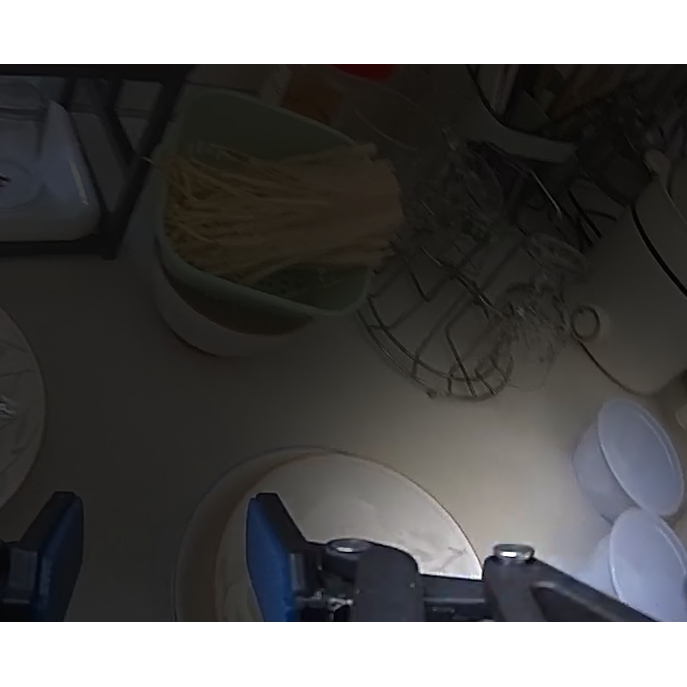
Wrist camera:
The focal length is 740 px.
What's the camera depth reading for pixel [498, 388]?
63.1 cm.

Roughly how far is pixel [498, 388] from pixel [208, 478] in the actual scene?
29.3 cm.

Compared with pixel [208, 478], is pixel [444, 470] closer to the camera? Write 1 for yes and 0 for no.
0

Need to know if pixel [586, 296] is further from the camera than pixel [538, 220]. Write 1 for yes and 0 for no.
0

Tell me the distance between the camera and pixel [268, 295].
41.0 cm.

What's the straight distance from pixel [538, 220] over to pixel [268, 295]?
55.4 cm.

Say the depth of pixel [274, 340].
45.3 cm.

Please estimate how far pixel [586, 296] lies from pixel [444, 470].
30.0 cm.

